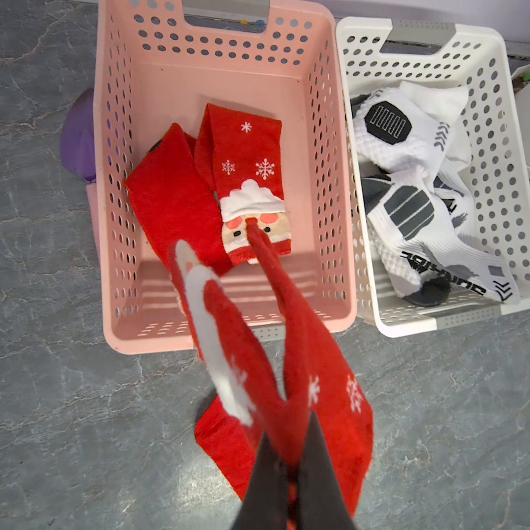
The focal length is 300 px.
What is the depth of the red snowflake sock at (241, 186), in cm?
30.6
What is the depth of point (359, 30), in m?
0.298
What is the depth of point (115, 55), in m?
0.267
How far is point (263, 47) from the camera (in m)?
0.325
